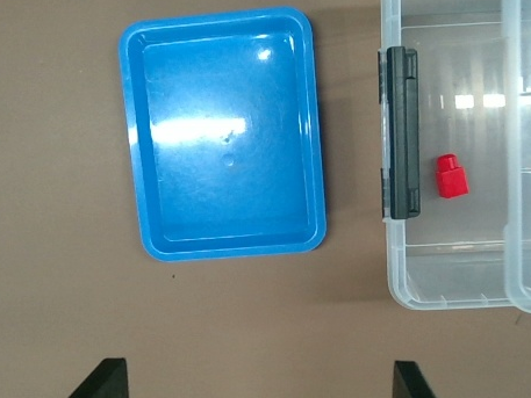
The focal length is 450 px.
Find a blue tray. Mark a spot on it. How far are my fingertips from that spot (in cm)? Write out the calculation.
Where the fingertips would meet: pixel (260, 387), depth ≈ 16.4 cm
Blue tray: pixel (221, 105), depth ≈ 63.8 cm
Ahead = object depth − fingertip depth = 63.8 − 16.4 = 47.4 cm
Right of the fingertips ≈ -8.5 cm
Down from the fingertips ≈ -22.2 cm
Straight-line distance = √(ahead² + right² + down²) = √(47.4² + (-8.5)² + (-22.2)²) = 53.0 cm
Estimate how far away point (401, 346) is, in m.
0.679
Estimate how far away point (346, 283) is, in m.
0.669
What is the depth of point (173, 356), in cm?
69.3
